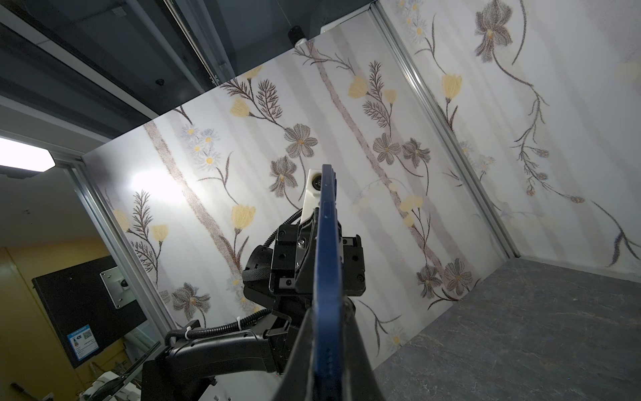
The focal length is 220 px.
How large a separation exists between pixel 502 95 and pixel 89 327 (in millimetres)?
1232

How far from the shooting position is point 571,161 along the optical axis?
0.53 m

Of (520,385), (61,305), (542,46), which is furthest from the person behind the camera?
(61,305)

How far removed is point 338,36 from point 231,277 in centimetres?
81.3

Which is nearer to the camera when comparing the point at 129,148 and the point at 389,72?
the point at 129,148

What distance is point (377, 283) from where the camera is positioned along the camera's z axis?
74.1 centimetres

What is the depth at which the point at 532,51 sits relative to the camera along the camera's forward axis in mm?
492

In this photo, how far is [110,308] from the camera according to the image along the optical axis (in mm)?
660

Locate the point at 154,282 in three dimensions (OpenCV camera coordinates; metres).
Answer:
(-0.498, 0.241, 0.645)

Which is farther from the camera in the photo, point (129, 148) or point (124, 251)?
point (129, 148)

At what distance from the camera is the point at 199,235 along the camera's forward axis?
67.4cm

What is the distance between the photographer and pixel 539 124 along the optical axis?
1.801ft

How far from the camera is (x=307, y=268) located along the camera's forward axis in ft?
0.68

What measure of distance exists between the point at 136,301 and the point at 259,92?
0.74 metres

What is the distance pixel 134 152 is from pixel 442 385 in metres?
0.99

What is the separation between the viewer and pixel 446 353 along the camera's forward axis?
584 millimetres

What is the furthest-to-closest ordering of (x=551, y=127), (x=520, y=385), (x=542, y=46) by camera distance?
(x=551, y=127) → (x=542, y=46) → (x=520, y=385)

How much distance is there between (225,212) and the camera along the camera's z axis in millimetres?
691

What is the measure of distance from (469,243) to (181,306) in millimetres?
934

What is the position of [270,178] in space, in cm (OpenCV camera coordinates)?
(-18.3, -4.1, 71.8)

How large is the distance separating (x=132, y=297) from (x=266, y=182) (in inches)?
21.58

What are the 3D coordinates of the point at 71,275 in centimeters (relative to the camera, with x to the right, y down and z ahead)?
(-69.9, 21.0, 61.5)
